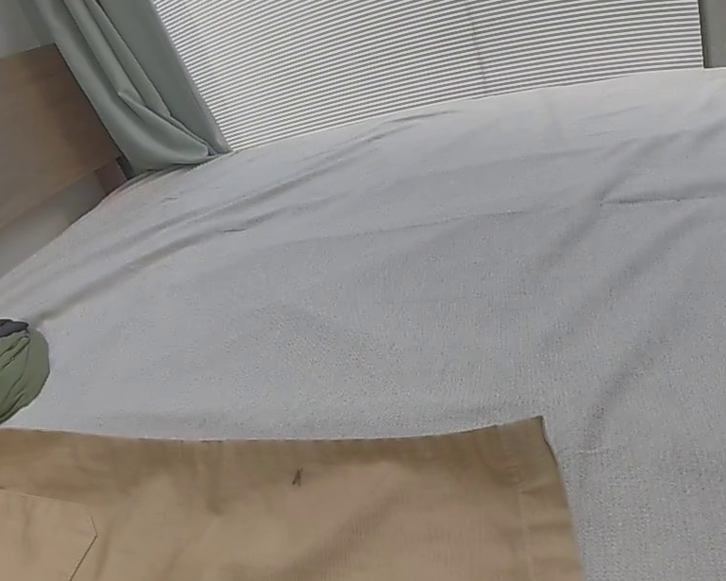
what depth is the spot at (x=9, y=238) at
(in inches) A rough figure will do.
41 in
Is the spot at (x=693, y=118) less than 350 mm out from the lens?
no
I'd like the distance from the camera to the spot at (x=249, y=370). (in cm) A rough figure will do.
37 cm
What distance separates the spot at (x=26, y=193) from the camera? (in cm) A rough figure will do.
106 cm
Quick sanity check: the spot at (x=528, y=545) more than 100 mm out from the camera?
yes
